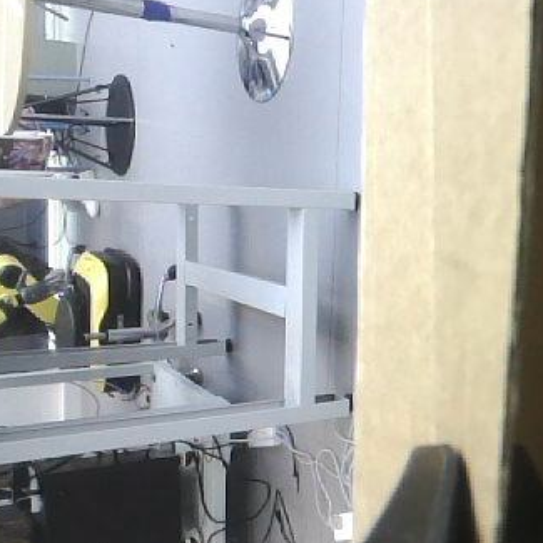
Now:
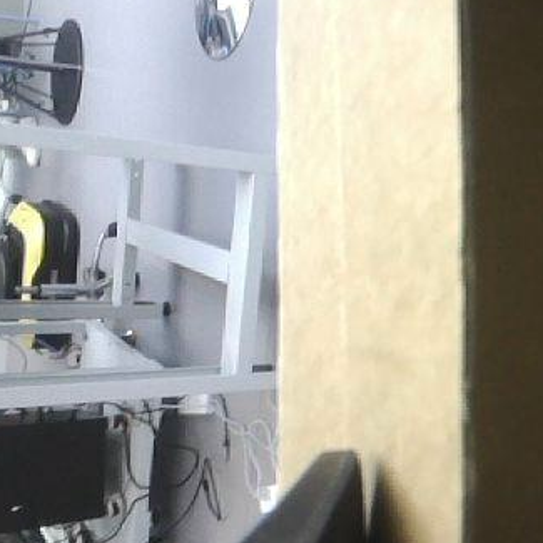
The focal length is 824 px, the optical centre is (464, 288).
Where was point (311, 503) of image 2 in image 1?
on the gripper
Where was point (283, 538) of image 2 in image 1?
on the gripper
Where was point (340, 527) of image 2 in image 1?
on the gripper
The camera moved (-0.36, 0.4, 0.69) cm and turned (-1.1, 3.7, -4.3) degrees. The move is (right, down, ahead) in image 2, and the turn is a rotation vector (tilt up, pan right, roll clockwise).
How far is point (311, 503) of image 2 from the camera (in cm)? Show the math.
Same point in image 1: it moves with the camera, so can't triangulate
Depth ≈ 9.9 cm
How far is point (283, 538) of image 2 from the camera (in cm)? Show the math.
Same point in image 1: it moves with the camera, so can't triangulate
Depth ≈ 9.1 cm
